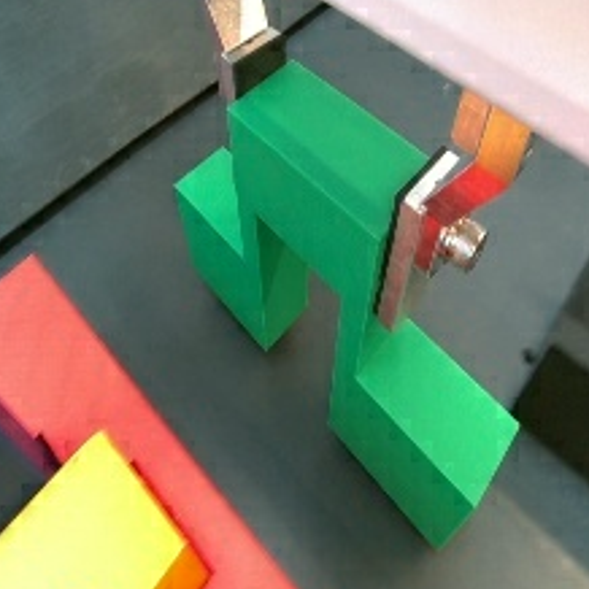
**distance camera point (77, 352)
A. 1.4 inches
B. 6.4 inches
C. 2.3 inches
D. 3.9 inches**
B. 6.4 inches

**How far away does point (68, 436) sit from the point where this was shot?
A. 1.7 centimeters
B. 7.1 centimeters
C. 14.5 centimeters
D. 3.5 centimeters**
C. 14.5 centimeters

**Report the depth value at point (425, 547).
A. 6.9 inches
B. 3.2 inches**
A. 6.9 inches

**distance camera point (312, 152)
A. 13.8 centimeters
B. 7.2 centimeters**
A. 13.8 centimeters

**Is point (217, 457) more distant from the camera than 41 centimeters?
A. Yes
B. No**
B. No

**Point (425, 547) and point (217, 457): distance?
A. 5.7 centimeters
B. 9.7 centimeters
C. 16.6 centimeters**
B. 9.7 centimeters

